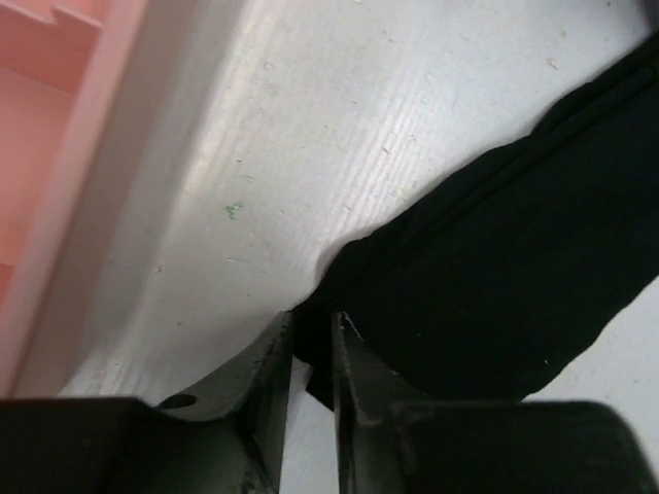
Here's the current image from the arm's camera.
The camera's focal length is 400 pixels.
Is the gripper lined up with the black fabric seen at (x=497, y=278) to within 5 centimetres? nope
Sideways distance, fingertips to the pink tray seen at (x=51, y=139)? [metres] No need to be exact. left: 0.08 metres
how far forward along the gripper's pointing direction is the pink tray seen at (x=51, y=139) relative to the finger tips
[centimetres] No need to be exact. 3 centimetres
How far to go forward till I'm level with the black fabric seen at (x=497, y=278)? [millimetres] 25 millimetres
